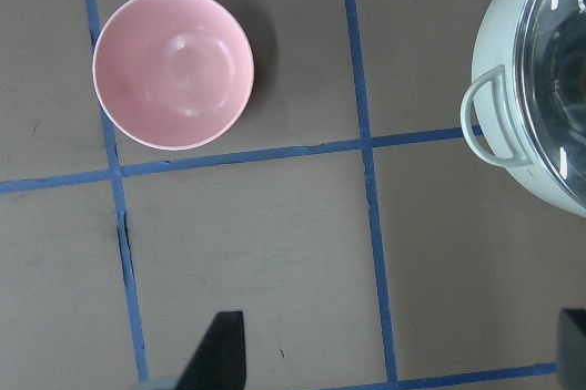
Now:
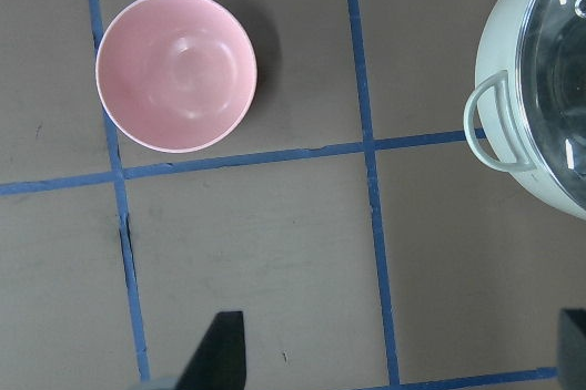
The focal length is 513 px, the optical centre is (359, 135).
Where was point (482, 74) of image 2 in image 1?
[478, 70]
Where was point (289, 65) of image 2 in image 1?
[286, 63]
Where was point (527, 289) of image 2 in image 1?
[525, 286]
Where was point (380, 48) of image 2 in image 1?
[377, 45]
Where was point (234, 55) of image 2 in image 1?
[231, 53]
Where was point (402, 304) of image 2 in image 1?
[400, 301]
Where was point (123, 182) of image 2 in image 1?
[121, 180]
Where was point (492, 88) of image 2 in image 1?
[488, 83]
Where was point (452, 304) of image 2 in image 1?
[449, 300]
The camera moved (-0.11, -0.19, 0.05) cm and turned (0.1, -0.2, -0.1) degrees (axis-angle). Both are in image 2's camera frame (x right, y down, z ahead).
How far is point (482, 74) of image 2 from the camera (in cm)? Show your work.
In image 1: (478, 70)
Lens distortion: small
With the camera's turn undone = (478, 70) rotated by (-0.1, 0.2, 0.1) degrees = (480, 71)
Shift in y = 71 - 74 = -3 px, too small to triangulate
Depth ≈ 42.9 cm
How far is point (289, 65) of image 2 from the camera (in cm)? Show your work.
In image 1: (286, 63)
Lens distortion: small
With the camera's turn undone = (286, 63) rotated by (-0.1, 0.2, 0.1) degrees = (288, 64)
Shift in x = 288 - 289 = -1 px, too small to triangulate
Depth ≈ 47.8 cm
